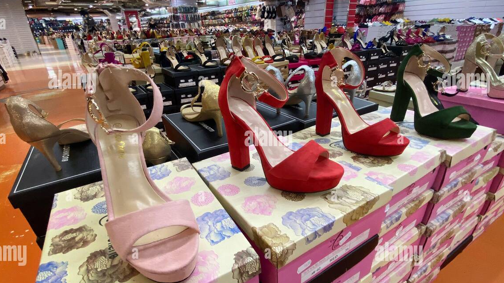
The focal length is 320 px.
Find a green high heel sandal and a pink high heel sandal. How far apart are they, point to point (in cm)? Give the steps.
Green high heel sandal: at (427, 99), depth ≈ 61.4 cm
Pink high heel sandal: at (132, 184), depth ≈ 36.6 cm
Gap in the image plane ≈ 48.5 cm
Depth gap = 61.4 − 36.6 = 24.8 cm
Distance = √(gap in the image plane² + depth gap²) = √(48.5² + 24.8²) = 54.5 cm
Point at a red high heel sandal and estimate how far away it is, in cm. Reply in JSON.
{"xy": [260, 133], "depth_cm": 44.8}
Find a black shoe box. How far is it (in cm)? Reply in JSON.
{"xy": [207, 133], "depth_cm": 56.2}
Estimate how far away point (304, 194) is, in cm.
39.0
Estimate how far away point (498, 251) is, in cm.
71.9
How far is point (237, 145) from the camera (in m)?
0.442
